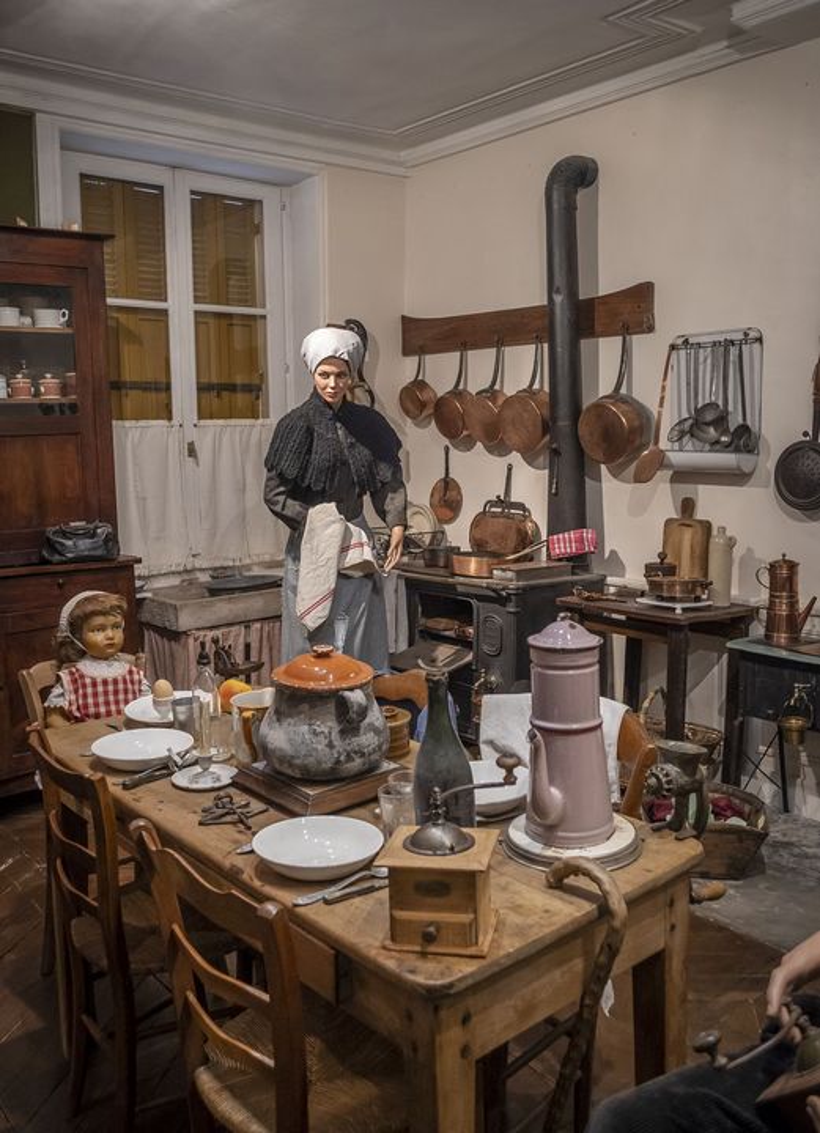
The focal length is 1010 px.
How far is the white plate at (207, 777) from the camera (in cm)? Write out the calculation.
Edge pixels: (170, 780), (236, 773)
Real size ≈ 14.5 cm
Size in the image = √((236 − 170)² + (780 − 773)²) = 66 px
Depth = focal length × real size / size in the image = 1010 × 14.5 / 66 = 221.9 cm
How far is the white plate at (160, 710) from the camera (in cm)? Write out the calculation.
Edge pixels: (126, 708), (190, 710)
Real size ≈ 17.0 cm
Size in the image = √((190 − 126)² + (710 − 708)²) = 64 px
Depth = focal length × real size / size in the image = 1010 × 17.0 / 64 = 268.3 cm
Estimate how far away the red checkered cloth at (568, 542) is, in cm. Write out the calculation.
Edge pixels: (547, 549), (597, 538)
Real size ≈ 23.4 cm
Size in the image = √((597 − 547)² + (549 − 538)²) = 51 px
Depth = focal length × real size / size in the image = 1010 × 23.4 / 51 = 463.4 cm
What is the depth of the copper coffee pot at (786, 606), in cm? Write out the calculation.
Edge pixels: (783, 555), (794, 645)
Real size ≈ 34.0 cm
Size in the image = √((794 − 783)² + (645 − 555)²) = 91 px
Depth = focal length × real size / size in the image = 1010 × 34.0 / 91 = 377.4 cm
